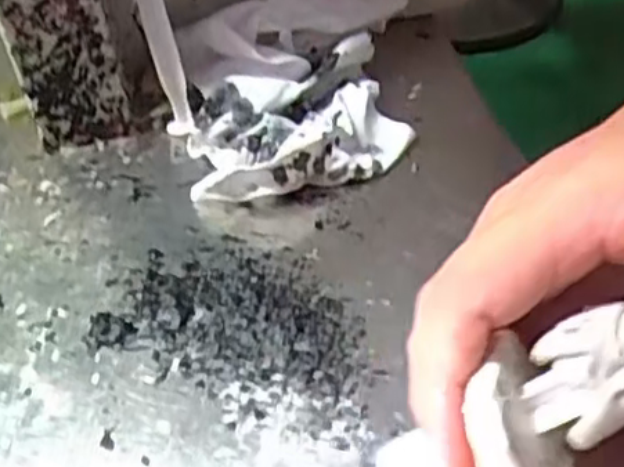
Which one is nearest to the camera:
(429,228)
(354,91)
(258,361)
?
(258,361)

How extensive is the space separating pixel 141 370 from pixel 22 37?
13.4 cm

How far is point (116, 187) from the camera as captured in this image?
13.69 inches

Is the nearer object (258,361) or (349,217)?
(258,361)

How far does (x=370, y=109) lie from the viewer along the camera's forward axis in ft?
1.169

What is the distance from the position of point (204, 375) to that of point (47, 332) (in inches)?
2.39

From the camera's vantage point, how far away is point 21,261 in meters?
0.325

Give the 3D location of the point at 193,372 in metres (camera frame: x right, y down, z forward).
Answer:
(-0.040, 0.047, 0.290)

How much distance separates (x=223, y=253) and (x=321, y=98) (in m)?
0.089

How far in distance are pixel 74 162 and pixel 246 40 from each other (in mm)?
89

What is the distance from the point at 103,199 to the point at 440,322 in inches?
7.35

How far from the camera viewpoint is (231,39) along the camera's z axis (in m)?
0.355

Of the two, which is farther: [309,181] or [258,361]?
[309,181]

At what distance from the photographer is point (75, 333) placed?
30.3 cm

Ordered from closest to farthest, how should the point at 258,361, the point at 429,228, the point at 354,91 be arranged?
the point at 258,361
the point at 429,228
the point at 354,91

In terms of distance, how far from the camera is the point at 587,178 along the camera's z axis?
20.4 centimetres

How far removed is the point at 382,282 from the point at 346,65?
10.9 centimetres

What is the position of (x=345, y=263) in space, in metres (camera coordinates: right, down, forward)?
(0.012, 0.011, 0.316)

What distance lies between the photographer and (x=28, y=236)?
1.093ft

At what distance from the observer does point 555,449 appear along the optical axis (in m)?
0.202

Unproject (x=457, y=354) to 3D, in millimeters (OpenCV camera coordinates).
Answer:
(33, 28, 197)

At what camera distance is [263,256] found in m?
0.320

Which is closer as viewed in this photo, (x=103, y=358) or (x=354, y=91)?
(x=103, y=358)
